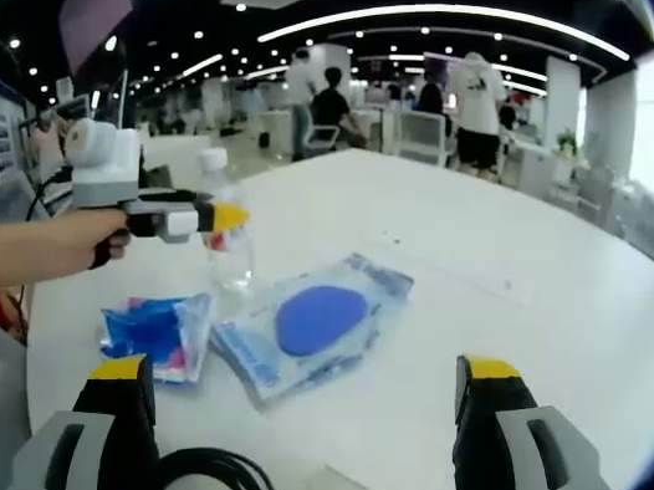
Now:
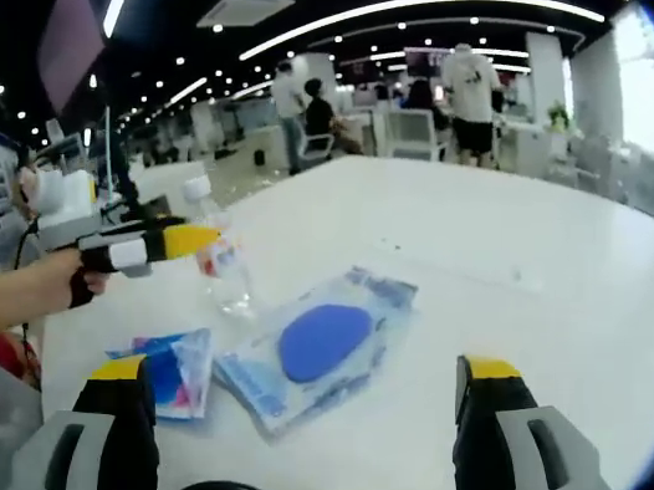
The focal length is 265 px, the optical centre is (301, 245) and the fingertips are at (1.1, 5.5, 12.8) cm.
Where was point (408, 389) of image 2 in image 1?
[398, 374]
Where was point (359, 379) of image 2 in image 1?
[352, 359]
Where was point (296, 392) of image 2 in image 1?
[290, 364]
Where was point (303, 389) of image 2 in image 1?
[298, 363]
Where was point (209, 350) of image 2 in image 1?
[208, 315]
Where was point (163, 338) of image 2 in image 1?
[161, 300]
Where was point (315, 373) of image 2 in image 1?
[310, 349]
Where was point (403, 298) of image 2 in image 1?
[400, 288]
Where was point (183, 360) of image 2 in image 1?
[183, 321]
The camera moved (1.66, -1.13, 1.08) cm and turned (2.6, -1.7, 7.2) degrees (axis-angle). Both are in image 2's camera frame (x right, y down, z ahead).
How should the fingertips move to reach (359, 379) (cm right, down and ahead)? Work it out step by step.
Match in image 1: (352, 359)
Lens distortion: large, but it mostly cancels out here
With the camera's turn undone = (352, 359) rotated by (-2.6, 1.7, -7.2) degrees = (376, 366)
Shift in x = 376 − 359 = 17 px
Pixels from centre = 376 − 301 = 75 px
Depth = (focal length × move right − pixels from centre × move ahead) / shift = (265 × 1.66 − 75 × 1.08) / 17 = (439.9 − 81) / 17 = 358.9 / 17 = 21.1 cm
Right of the camera ≈ 5.2 cm
Down from the camera ≈ 12.1 cm
Offset = (right, down, depth) − fingertips = (5.2, 12.1, 21.1) − (1.1, 5.5, 12.8) = (4.1, 6.6, 8.3) cm
Would the fingertips close on that exact spot? no
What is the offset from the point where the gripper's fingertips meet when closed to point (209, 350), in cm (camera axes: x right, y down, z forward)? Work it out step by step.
Match in image 1: (208, 315)
Lens distortion: too large to triangulate
Depth ≈ 23.5 cm
Right of the camera ≈ -9.1 cm
Down from the camera ≈ 10.4 cm
Offset = (right, down, depth) − fingertips = (-9.1, 10.4, 23.5) − (1.1, 5.5, 12.8) = (-10.2, 4.9, 10.7) cm
Would the fingertips close on that exact spot? no
